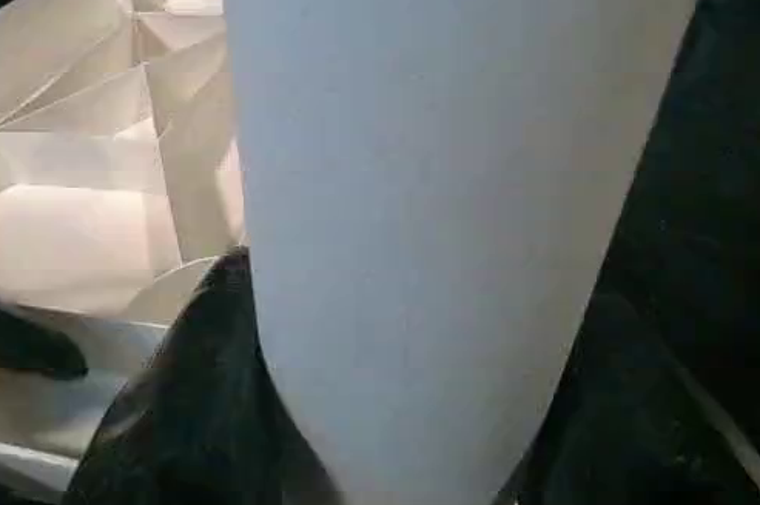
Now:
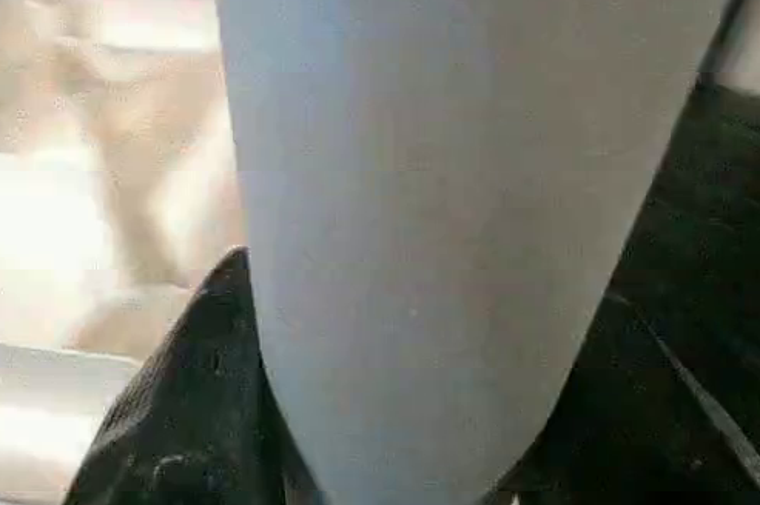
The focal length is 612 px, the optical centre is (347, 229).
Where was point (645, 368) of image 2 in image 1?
on the gripper
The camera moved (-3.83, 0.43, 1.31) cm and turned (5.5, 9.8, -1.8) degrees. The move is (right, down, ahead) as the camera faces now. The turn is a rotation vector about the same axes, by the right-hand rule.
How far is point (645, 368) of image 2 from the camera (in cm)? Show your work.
Same point in image 1: it moves with the camera, so can't triangulate
Estimated depth ≈ 6.8 cm
